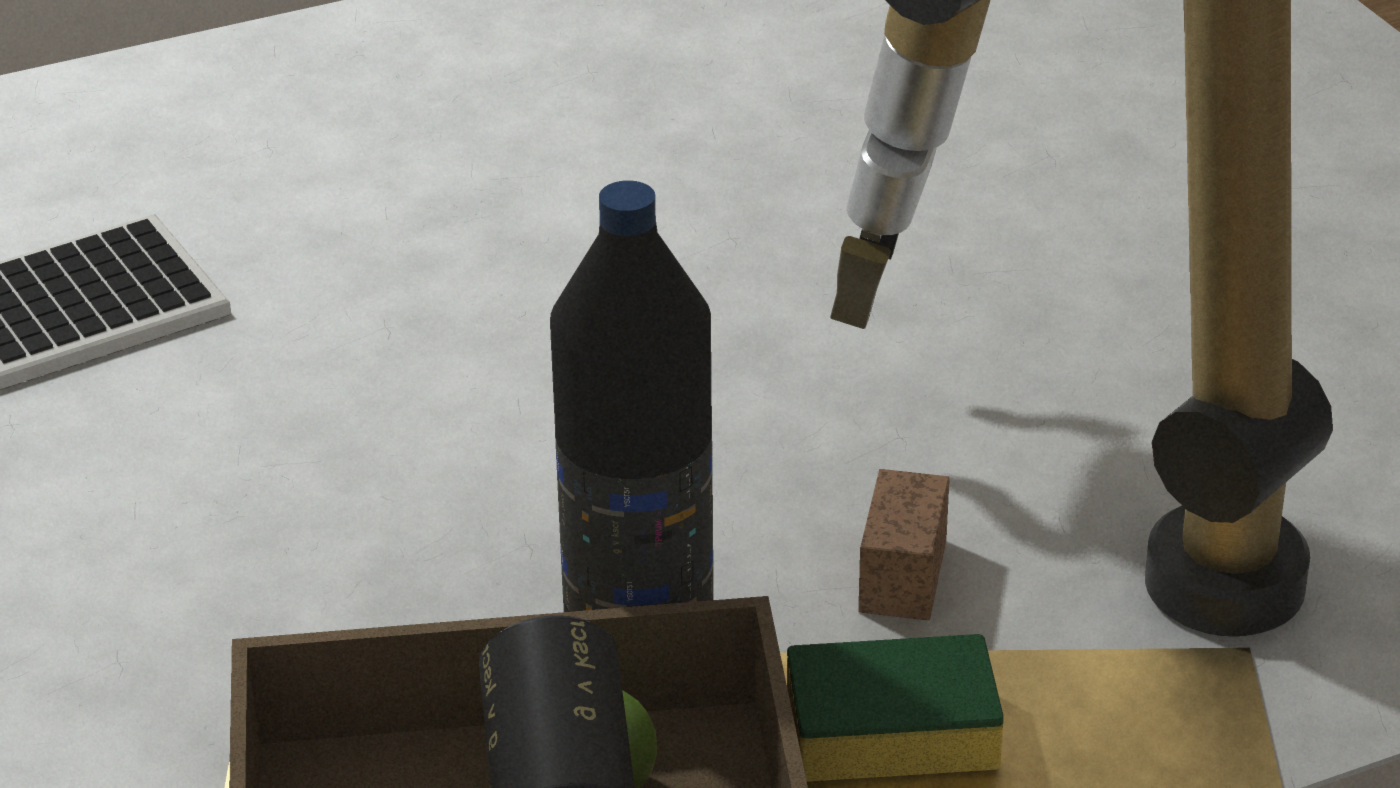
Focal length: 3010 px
Distance of the sponge @ column 895, row 707 from camera < 0.97 m?

No.

How much distance separates the camera from the box @ column 903, row 544? I need it in m.

1.77 m.

Please report the distance between the lens and the bottle @ column 632, row 417. I need it in m.

1.63 m.

Compared to the surface at column 120, row 682, how much farther from the lens is the surface at column 577, row 88? I need it in m.

0.55 m.

depth of the surface at column 538, row 630
I need it in m.

1.57 m.

Estimate depth: the surface at column 1271, row 515. I need it in m.

1.76 m.

Calculate the distance from the box @ column 903, row 544 to the sponge @ column 895, row 707. I need it in m.

0.13 m.

